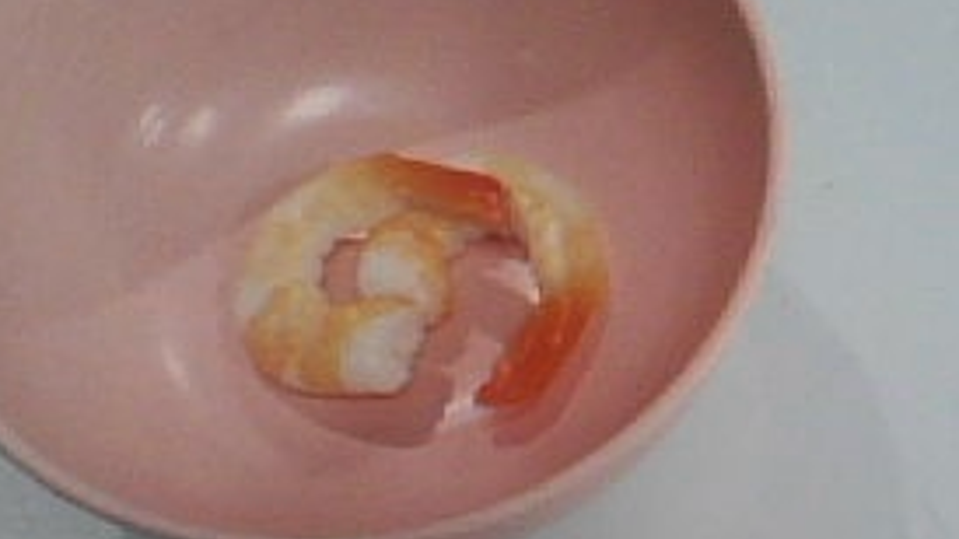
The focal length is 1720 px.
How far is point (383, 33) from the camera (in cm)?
31.3
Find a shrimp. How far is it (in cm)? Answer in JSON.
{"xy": [348, 267], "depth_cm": 30.4}
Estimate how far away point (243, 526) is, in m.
0.28
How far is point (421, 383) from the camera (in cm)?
30.0
